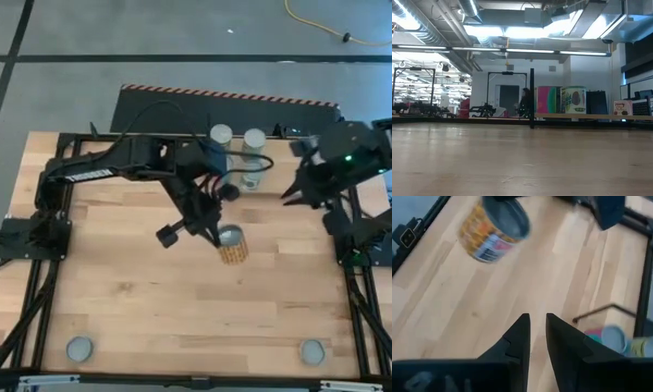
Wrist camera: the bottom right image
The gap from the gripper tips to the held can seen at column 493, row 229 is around 11.1 centimetres.
